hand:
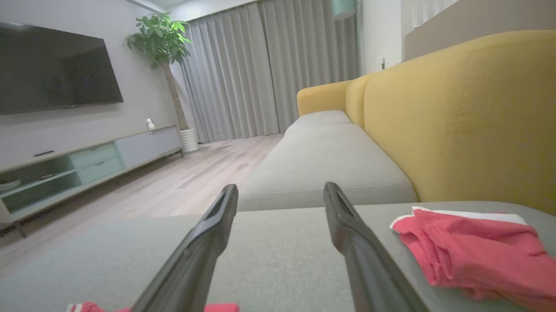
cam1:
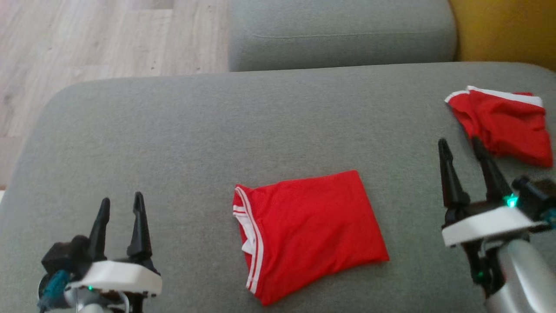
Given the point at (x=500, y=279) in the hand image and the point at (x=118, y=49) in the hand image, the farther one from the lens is the point at (x=118, y=49) in the hand image.
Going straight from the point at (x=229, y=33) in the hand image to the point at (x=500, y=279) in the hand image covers fourteen feet.
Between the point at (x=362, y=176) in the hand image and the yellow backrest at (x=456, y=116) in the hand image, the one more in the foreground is the yellow backrest at (x=456, y=116) in the hand image.
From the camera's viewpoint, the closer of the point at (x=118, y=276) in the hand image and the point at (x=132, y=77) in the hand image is the point at (x=118, y=276) in the hand image.
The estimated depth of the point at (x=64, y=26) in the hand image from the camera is seven feet.
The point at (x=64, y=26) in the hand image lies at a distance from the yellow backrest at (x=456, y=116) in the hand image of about eleven feet.
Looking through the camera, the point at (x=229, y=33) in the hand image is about twelve feet away.
